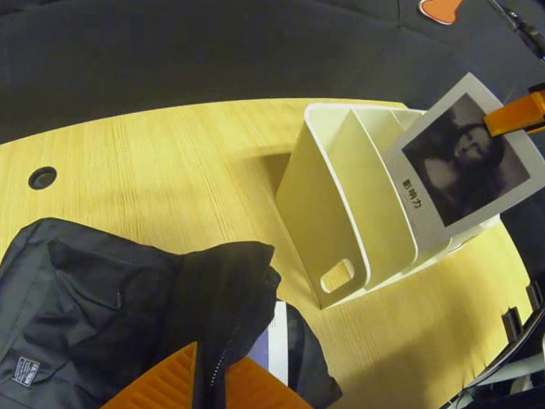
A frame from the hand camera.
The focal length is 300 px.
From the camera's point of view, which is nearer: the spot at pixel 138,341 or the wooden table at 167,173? The spot at pixel 138,341 is closer.
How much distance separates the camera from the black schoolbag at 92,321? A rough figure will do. Its depth is about 28 cm.
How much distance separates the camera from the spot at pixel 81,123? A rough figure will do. Its depth is about 52 cm.
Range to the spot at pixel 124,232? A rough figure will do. Approximately 41 cm.
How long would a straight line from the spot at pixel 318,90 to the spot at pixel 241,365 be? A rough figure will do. Just about 73 cm.
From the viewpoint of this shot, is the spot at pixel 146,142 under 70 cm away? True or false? true
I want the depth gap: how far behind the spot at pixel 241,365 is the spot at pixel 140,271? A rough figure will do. The spot at pixel 140,271 is 23 cm farther back.
